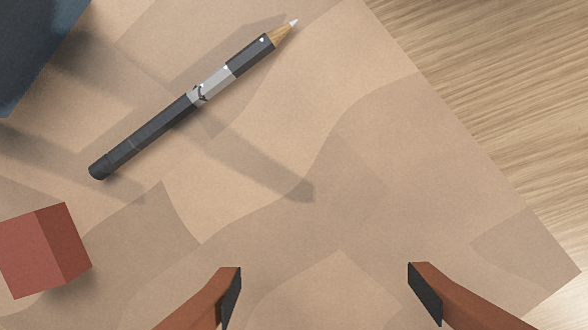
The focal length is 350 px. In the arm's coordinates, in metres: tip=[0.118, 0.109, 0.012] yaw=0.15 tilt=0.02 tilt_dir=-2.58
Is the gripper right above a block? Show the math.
Block: pixel (37, 250)
Spot straight below the gripper: (320, 243)
Gap right in the image ≈ -0.147 m
Gap up in the image ≈ 0.007 m (measured in the arm's xy plane; from this camera angle, the point appears below the landing spot)
Image right, in the arm's axes = (cos(yaw), sin(yaw)) = (cos(0.15), sin(0.15)) = (0.989, 0.149)
Image up, in the arm's axes = (-sin(yaw), cos(yaw)) = (-0.149, 0.989)
Move = gap right * image right + gap up * image up = -0.147 * (0.989, 0.149) + 0.007 * (-0.149, 0.989) = (-0.146, -0.015) m
Target = tip + move = (0.118, 0.109) + (-0.146, -0.015) = (-0.028, 0.094) m
Length of the move = sqrt((-0.146)^2 + (-0.015)^2) = 0.147 m
Lined up (within 0.02 m)? 0.147 >= 0.02, so no
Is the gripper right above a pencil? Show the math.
Pencil: pixel (189, 102)
Spot straight below the gripper: (320, 243)
Gap right in the image ≈ -0.067 m
Gap up in the image ≈ 0.081 m
Image right, in the arm's axes = (cos(yaw), sin(yaw)) = (cos(0.15), sin(0.15)) = (0.989, 0.149)
Image up, in the arm's axes = (-sin(yaw), cos(yaw)) = (-0.149, 0.989)
Move = gap right * image right + gap up * image up = -0.067 * (0.989, 0.149) + 0.081 * (-0.149, 0.989) = (-0.078, 0.070) m
Target = tip + move = (0.118, 0.109) + (-0.078, 0.070) = (0.040, 0.179) m
Length of the move = sqrt((-0.078)^2 + 0.070^2) = 0.105 m
Lined up (within 0.02 m)? 0.105 >= 0.02, so no
